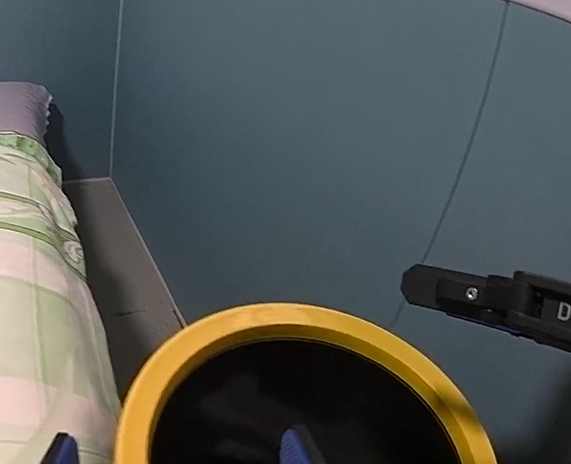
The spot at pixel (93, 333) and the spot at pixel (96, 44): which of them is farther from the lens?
spot at pixel (96, 44)
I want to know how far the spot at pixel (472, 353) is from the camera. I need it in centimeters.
38.6
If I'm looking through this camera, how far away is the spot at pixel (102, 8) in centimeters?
136.0
